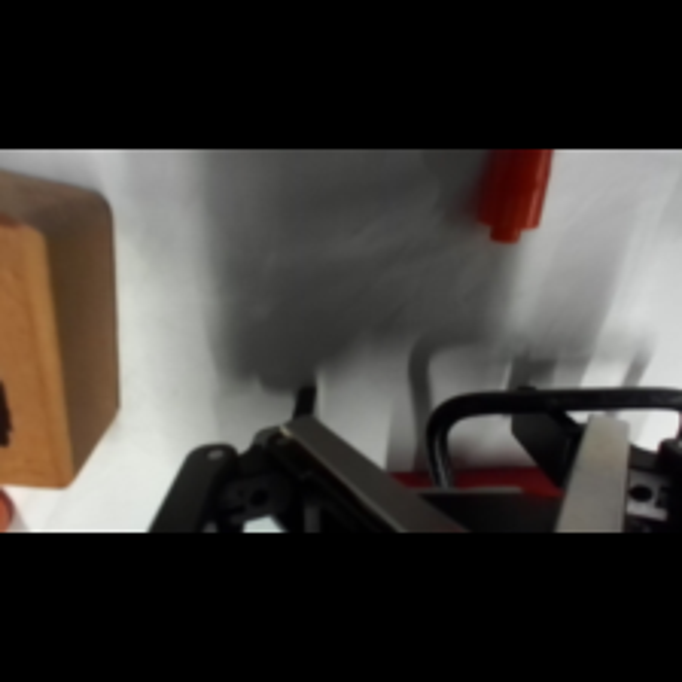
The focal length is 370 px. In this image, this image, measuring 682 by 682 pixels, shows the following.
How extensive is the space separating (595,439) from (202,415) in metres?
0.14

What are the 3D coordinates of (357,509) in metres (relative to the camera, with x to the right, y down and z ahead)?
(0.003, 0.037, 0.082)

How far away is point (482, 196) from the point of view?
11.9 cm

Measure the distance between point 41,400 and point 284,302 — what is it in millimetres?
77

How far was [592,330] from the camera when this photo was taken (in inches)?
5.81

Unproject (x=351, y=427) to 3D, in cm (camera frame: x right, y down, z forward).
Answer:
(0.4, 3.7, 16.3)

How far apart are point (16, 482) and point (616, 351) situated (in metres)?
0.22

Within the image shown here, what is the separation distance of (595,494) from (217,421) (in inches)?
5.22

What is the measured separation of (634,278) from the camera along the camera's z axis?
138mm

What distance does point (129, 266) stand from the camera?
122mm

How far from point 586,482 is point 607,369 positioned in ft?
0.33

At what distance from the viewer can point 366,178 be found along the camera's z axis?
0.376 ft

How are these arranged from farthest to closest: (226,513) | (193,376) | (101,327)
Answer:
(193,376)
(101,327)
(226,513)

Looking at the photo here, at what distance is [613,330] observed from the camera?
14.8 centimetres

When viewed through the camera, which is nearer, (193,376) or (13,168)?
(13,168)

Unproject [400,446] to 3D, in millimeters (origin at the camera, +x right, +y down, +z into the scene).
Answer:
(27, 47, 171)

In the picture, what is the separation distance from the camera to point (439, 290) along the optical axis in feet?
0.44

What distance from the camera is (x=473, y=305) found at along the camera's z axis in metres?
0.14

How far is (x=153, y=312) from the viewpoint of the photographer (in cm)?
13.1

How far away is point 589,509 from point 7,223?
0.14 meters

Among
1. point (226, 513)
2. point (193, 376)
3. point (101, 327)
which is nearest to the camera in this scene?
point (226, 513)

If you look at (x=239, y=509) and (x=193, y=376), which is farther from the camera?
(x=193, y=376)

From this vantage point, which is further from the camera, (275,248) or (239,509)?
(275,248)
